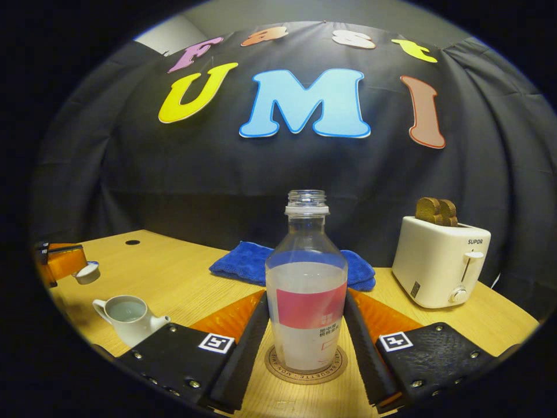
[request] How far does point (385, 237) sit from point (435, 305) in mm? Return JSON.
[reply] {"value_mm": 265}
[request] depth of point (266, 347)
Measure in mm. Return JSON.
[reply] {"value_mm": 170}
[request] Next, the distance between point (173, 195) and point (223, 245). Measure in mm. Return JSON.
[reply] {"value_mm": 274}
[request] How far from point (153, 269) is point (411, 260) in mm? Return JSON.
[reply] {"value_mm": 587}
[request] Point (435, 305) or point (411, 260), farther from camera? Return JSON.
[reply] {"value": "point (411, 260)"}
[request] Which one is farther, camera-wise: point (385, 237) or point (153, 269)? Return JSON.
[reply] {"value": "point (385, 237)"}
[request] Is point (173, 195) less than 1000 mm out from the lens? Return JSON.
[reply] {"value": true}
